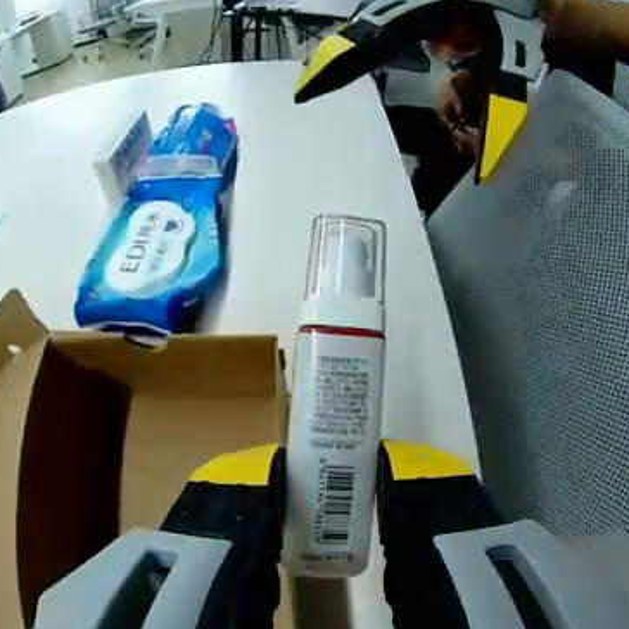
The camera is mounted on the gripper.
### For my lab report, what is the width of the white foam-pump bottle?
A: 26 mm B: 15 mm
A

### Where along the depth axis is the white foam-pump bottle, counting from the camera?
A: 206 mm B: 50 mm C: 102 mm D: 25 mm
C

